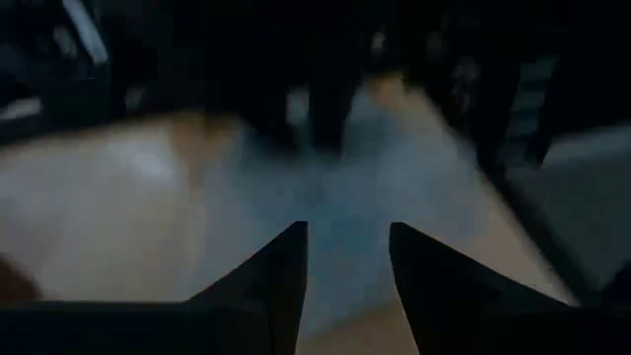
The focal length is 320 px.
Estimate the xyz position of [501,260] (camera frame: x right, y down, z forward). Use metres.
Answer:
(0.118, 0.051, 0.203)

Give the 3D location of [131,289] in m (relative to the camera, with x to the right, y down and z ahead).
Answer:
(-0.139, 0.082, 0.237)

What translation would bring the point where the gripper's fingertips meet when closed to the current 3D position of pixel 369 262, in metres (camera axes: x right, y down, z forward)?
(0.025, 0.038, 0.110)

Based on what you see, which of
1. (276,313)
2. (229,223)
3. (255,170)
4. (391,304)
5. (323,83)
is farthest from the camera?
(255,170)

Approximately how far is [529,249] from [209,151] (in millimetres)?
327

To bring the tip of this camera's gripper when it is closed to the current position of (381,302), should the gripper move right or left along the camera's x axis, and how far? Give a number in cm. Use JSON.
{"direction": "right", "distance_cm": 2.9}

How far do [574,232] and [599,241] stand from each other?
6.5 cm

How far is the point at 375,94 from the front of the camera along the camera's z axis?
1.395ft

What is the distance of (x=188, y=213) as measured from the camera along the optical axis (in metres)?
0.295

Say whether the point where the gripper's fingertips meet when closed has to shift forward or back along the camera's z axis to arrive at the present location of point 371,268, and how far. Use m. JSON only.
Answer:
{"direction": "forward", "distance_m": 0.106}

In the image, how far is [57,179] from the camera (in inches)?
15.16

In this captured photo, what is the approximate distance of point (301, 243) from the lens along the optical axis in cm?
8.9

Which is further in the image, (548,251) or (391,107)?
(391,107)

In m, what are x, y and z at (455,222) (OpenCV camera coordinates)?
(0.101, 0.031, 0.234)

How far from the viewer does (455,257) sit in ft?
0.255

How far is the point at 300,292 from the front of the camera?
8.9 centimetres

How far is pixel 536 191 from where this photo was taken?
3.767 feet

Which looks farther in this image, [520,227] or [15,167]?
[15,167]

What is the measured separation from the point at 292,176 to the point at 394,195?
0.102 m

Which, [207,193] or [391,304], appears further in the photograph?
[207,193]

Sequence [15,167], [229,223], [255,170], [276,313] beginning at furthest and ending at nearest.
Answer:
[15,167] → [255,170] → [229,223] → [276,313]

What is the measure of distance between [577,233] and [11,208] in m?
1.340

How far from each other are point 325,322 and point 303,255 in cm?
11.8

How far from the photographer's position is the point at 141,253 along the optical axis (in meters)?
0.264

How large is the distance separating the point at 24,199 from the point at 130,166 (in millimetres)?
121

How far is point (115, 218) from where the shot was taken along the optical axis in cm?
30.7

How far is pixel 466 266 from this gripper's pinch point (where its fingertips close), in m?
0.044
